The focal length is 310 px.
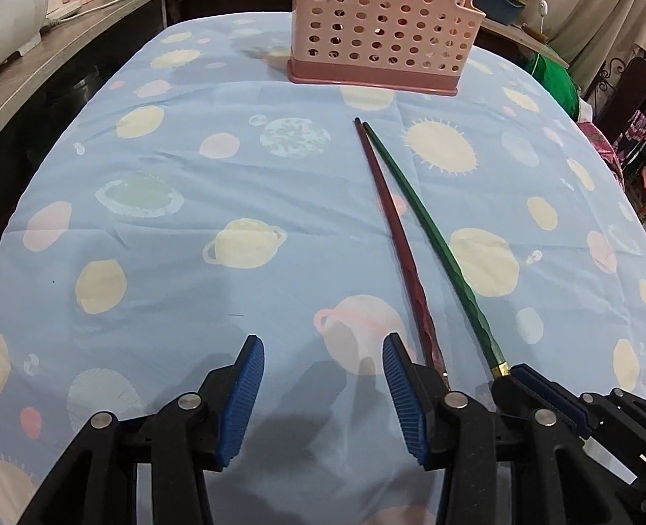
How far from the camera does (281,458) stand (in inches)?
4.61

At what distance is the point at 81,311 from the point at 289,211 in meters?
0.137

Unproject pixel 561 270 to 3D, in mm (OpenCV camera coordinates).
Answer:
(178, 6, 185)

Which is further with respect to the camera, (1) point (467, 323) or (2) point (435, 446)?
(1) point (467, 323)

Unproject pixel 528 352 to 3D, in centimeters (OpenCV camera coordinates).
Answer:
(12.2, 5.4, 15.2)

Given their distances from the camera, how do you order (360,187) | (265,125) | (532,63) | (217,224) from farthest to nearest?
(532,63) → (265,125) → (360,187) → (217,224)

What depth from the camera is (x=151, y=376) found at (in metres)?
0.127

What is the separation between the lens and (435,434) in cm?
6.9

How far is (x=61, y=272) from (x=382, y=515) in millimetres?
220

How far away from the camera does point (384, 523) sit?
104mm

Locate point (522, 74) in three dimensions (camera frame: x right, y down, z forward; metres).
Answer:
(0.376, -0.352, 0.419)

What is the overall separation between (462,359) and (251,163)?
178 mm

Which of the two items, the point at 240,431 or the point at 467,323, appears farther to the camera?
the point at 467,323

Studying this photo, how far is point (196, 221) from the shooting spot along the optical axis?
17.3cm

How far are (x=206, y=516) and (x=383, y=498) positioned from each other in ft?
0.329

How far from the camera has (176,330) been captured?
14.0 centimetres

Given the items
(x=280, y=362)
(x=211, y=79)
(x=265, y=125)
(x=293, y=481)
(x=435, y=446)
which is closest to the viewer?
(x=435, y=446)

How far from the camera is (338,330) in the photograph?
150 mm

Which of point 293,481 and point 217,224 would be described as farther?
point 217,224

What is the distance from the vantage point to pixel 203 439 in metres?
0.067

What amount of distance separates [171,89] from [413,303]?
28.4 centimetres

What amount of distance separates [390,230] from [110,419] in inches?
6.59

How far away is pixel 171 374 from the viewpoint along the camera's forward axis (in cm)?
12.9
